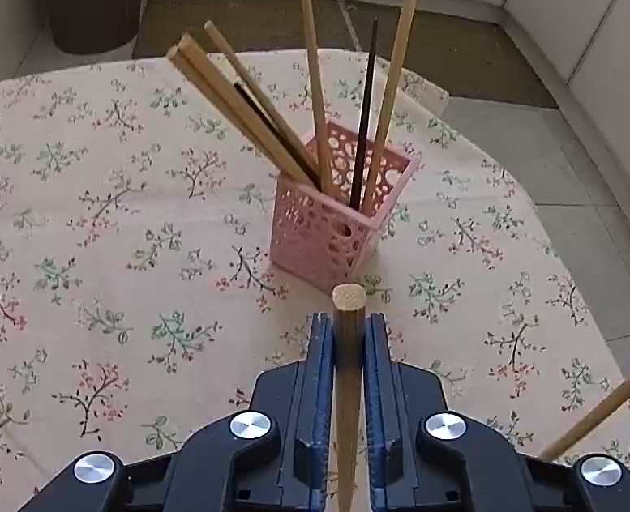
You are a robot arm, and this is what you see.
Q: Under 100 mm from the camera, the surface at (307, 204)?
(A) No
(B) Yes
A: (A)
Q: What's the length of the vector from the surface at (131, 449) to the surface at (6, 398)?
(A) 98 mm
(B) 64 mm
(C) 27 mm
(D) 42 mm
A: (A)
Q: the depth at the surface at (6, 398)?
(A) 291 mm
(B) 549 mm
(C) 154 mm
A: (A)
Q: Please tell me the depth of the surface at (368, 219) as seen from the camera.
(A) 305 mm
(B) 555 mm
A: (A)
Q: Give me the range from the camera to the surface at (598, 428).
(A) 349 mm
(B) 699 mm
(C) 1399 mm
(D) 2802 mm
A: (A)
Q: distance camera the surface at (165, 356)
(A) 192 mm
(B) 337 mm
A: (B)
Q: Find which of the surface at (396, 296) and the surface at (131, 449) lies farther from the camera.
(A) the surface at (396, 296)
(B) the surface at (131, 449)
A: (A)
